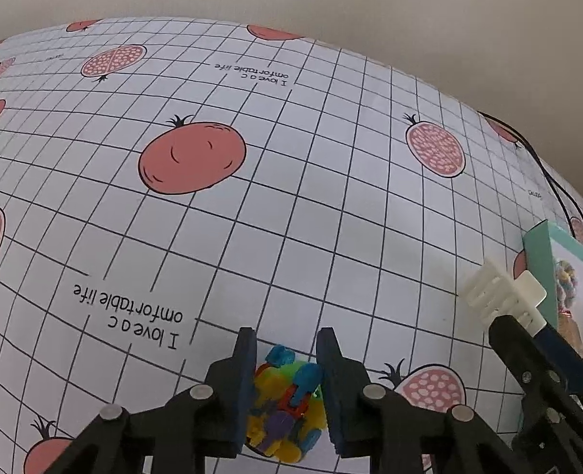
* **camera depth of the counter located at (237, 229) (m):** 0.160
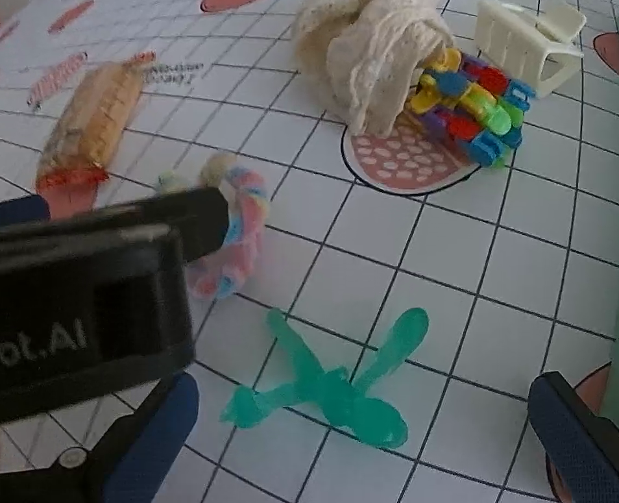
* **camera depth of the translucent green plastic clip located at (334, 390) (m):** 0.116
